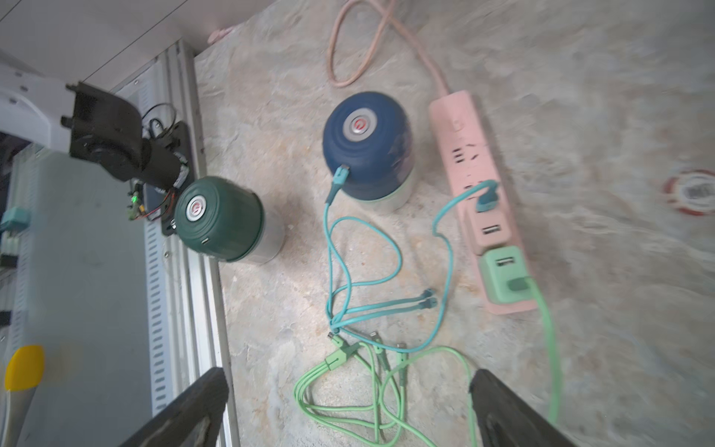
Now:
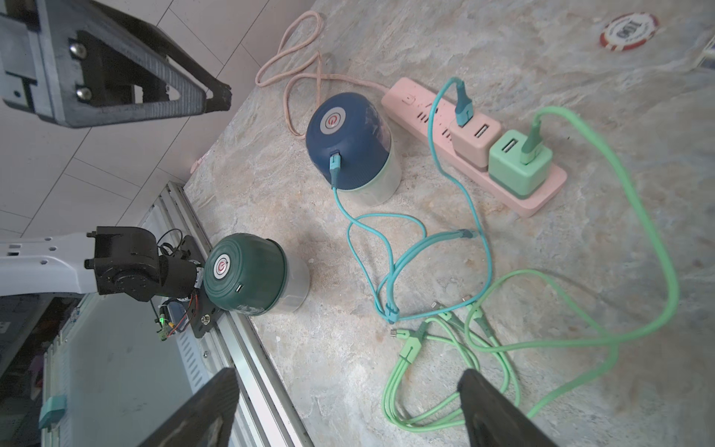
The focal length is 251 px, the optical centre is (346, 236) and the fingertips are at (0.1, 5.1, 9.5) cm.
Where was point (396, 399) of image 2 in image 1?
[308, 386]
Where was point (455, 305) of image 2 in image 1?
[389, 346]
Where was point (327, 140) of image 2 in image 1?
[344, 145]
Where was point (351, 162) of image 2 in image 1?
[358, 181]
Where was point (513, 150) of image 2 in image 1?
[505, 269]
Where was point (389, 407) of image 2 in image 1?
[300, 388]
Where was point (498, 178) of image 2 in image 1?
[482, 273]
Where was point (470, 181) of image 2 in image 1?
[463, 246]
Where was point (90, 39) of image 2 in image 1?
out of view
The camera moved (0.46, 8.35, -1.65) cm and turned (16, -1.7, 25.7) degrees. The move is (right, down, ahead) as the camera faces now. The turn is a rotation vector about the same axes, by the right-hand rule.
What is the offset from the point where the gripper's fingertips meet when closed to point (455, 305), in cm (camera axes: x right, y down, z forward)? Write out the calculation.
Same point in image 1: (389, 346)
Lens distortion: small
With the camera's turn undone = (389, 346) rotated by (-16, 1.7, -25.7) degrees = (473, 403)
Parallax in y = 403 − 305 = 98 px
Pixels from centre = 403 − 236 = 167 px
Depth = (focal length × move down − pixels from centre × move ahead) / parallax = (251 × 8.35 − 167 × (-1.65)) / 98 = (2095.85 − (-275.55)) / 98 = 2371.4 / 98 = 24.2 cm
Right of the camera ≈ 10.6 cm
Down from the camera ≈ 6.2 cm
Offset = (right, down, depth) − fingertips = (10.6, 6.2, 24.2) − (0.1, 5.1, 9.5) = (10.5, 1.1, 14.7) cm
Between the fingers? no
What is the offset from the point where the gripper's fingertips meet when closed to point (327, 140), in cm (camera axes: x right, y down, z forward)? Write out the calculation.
Same point in image 1: (344, 145)
Lens distortion: small
With the camera's turn undone = (344, 145) rotated by (-16, 1.7, -25.7) degrees = (329, 224)
Parallax in y = 224 − 140 = 84 px
Pixels from centre = 224 − 236 = -12 px
Depth = (focal length × move down − pixels from centre × move ahead) / parallax = (251 × 8.35 − (-12) × (-1.65)) / 84 = (2095.85 − 19.8) / 84 = 2076.05 / 84 = 24.7 cm
Right of the camera ≈ -1.9 cm
Down from the camera ≈ -8.9 cm
Offset = (right, down, depth) − fingertips = (-1.9, -8.9, 24.7) − (0.1, 5.1, 9.5) = (-2.0, -14.0, 15.2) cm
Between the fingers? no
